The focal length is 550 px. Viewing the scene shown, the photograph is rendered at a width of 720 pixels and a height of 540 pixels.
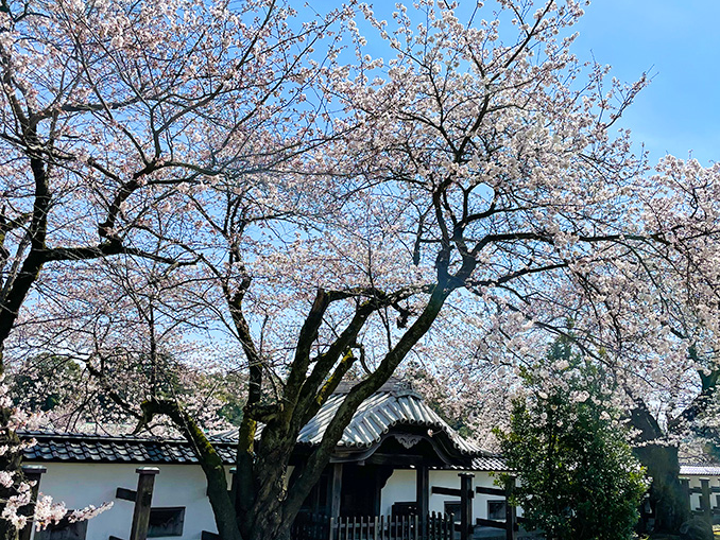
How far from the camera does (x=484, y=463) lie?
48.9 feet

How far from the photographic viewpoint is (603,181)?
7817 millimetres

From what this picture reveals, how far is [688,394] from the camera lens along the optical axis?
17.3 metres

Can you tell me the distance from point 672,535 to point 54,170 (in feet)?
58.6

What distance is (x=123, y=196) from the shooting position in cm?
596

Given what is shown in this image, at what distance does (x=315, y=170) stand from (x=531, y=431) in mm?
6554

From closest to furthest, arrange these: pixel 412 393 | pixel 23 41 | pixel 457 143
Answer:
1. pixel 23 41
2. pixel 457 143
3. pixel 412 393

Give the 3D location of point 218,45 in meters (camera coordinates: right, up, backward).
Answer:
(-1.50, 2.38, -5.82)

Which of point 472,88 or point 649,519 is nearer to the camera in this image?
point 472,88

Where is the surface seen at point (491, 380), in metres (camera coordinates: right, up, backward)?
(2.53, -2.13, -10.73)

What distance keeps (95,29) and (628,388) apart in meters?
10.1

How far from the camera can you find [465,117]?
744 centimetres

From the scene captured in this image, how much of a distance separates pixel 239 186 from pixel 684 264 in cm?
588

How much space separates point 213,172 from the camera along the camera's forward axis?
5185mm

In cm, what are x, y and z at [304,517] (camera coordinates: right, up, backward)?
(-103, -458, -1019)

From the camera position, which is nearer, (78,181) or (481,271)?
(78,181)

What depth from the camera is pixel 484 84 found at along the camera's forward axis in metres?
6.49

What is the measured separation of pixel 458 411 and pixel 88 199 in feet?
32.7

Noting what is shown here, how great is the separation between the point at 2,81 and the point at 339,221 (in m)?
4.39

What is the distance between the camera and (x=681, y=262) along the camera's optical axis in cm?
750

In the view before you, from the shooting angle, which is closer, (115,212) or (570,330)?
(115,212)

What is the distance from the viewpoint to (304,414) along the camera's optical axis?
9.29 meters

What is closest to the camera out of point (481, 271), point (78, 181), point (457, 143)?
point (78, 181)
